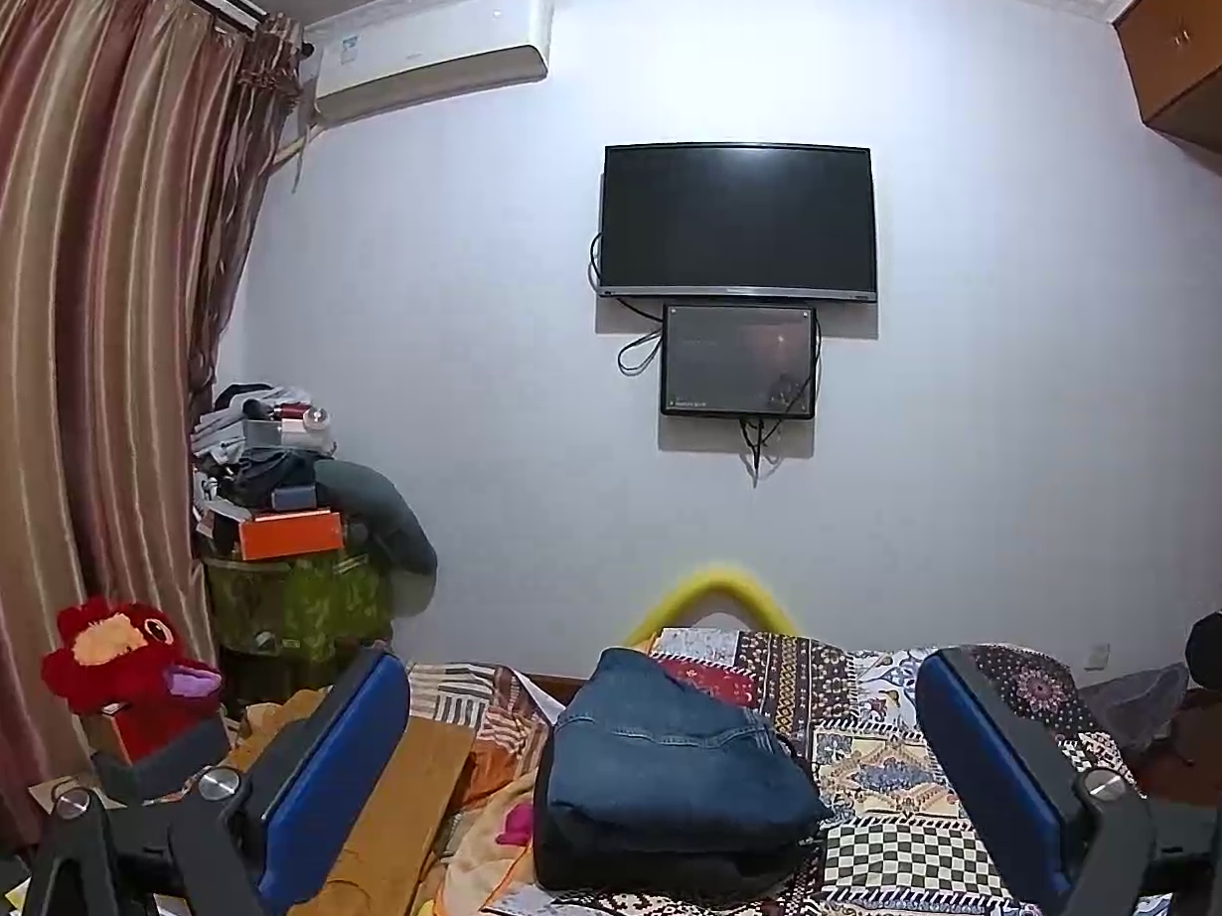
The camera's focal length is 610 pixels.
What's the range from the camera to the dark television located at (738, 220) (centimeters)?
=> 145.0 cm
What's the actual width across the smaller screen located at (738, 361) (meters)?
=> 0.380 m
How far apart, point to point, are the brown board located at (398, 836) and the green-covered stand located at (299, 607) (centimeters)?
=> 92.5 cm
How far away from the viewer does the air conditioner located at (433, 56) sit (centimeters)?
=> 142.5 cm
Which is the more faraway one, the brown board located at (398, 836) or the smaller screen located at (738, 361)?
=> The smaller screen
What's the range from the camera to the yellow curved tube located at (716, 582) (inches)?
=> 63.4 in
